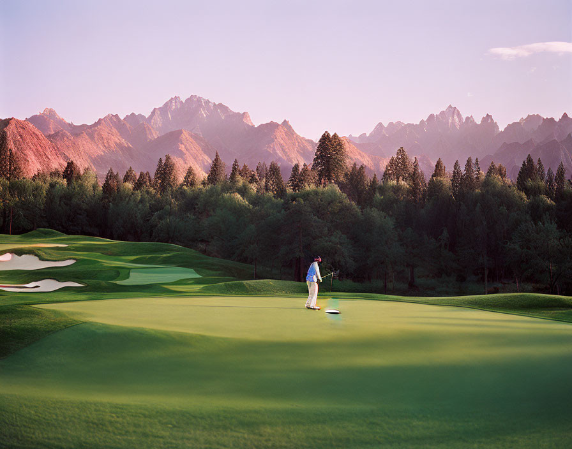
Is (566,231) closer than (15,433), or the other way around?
(15,433)

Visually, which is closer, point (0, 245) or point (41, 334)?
point (41, 334)

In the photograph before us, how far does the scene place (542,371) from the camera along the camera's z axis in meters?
8.36

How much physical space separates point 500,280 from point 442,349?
61366mm

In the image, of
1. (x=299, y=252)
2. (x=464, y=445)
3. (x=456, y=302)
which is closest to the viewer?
(x=464, y=445)

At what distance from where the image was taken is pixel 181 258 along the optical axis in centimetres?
4953

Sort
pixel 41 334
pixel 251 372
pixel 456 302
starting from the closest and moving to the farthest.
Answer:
pixel 251 372, pixel 41 334, pixel 456 302

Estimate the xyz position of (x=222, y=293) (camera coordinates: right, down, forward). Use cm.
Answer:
(-339, 369, 2377)

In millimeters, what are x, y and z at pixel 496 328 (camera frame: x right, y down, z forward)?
(5878, 2917, 12461)

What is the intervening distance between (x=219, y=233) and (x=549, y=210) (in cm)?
4814

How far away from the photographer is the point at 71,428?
18.6 ft

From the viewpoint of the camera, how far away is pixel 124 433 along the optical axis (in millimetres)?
5605

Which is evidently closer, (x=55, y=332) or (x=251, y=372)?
(x=251, y=372)

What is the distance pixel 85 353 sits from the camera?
9.34 meters

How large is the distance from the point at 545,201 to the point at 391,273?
25.1m

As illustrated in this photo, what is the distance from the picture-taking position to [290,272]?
203ft

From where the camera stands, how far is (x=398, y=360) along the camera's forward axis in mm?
9094

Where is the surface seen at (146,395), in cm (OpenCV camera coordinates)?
(-216, 266, 692)

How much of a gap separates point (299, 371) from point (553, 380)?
4498 millimetres

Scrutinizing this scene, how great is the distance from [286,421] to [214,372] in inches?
100

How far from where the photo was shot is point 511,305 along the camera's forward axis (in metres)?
18.3

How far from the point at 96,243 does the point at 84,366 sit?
52990 mm

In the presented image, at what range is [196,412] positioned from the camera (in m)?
6.18
